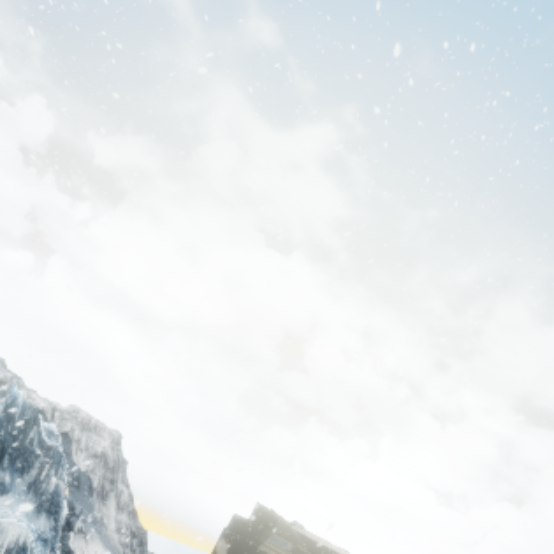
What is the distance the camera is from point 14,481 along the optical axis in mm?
21789

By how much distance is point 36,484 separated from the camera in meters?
22.5

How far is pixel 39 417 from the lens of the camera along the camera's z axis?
987 inches

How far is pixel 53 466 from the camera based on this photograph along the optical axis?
23606 mm

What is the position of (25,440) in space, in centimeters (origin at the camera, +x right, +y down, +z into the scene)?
(-1061, 714, 2369)

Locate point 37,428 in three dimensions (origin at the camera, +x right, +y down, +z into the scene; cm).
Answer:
(-1048, 687, 2462)

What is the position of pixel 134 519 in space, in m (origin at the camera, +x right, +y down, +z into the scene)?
(-7.24, 12.64, 28.01)

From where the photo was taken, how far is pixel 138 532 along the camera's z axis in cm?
2743

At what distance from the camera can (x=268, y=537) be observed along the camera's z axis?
29162mm

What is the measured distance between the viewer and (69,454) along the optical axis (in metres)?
27.1

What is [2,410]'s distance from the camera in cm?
2321

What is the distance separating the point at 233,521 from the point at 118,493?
6.51 metres

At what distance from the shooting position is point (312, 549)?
95.8 ft
